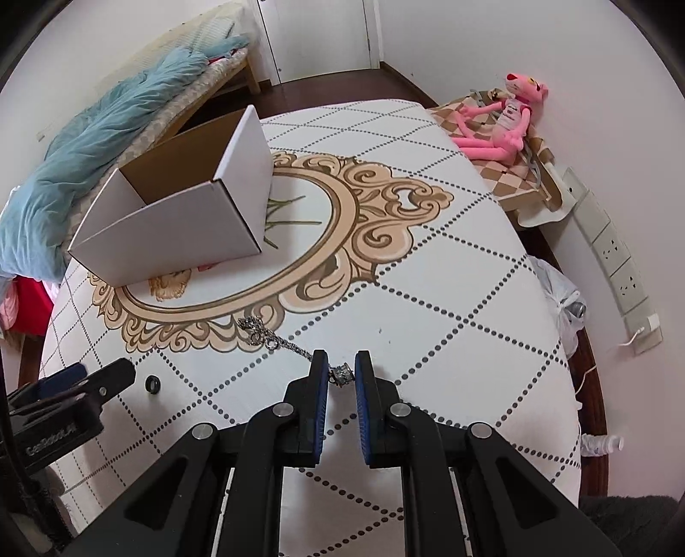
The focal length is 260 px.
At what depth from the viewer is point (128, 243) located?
0.493 ft

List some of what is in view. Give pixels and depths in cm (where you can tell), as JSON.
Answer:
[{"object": "small black ring", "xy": [152, 384]}, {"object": "silver necklace", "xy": [263, 332]}, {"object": "pink plush toy", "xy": [501, 120], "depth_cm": 48.9}, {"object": "white cardboard box", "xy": [180, 227], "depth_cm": 15.1}, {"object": "white plastic bag", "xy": [561, 300], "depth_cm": 40.1}, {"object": "wall socket strip", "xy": [617, 266]}]

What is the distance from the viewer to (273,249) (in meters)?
0.189

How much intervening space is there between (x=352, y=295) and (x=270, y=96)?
84.31 inches

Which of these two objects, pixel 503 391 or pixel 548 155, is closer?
pixel 503 391

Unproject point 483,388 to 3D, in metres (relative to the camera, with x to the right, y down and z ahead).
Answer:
(0.079, 0.054, 0.124)

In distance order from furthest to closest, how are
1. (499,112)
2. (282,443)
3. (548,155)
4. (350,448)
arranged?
(499,112), (548,155), (350,448), (282,443)

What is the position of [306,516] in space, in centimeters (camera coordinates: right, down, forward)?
(-1.8, 11.9, 10.2)

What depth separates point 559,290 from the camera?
1.363ft

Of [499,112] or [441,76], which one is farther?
[441,76]

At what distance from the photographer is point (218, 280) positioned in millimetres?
182

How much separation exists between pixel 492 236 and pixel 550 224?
1.997ft

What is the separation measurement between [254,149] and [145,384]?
202mm

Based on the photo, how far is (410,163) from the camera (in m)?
0.219

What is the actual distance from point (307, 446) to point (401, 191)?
19.5cm

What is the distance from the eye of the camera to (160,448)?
124mm

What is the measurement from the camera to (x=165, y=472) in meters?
0.043

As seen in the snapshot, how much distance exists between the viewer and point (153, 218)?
137mm
